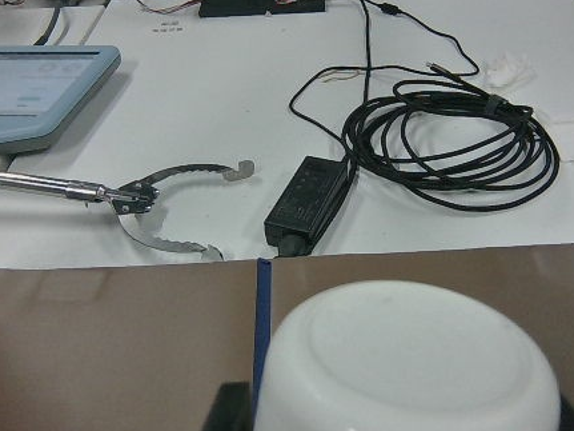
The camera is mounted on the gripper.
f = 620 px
### Seen from the camera, which is farther off, pixel [333, 283] or pixel [43, 71]? Tell me briefly.
Pixel [43, 71] is the more distant one.

### Tell me how far into the scene pixel [12, 270] sits, measured from the camera. Tell me briefly.
It's roughly 0.465 m from the lens.

### Tell me the distance from the camera to pixel [356, 15]. Tell me briefly.
0.932 m, roughly.

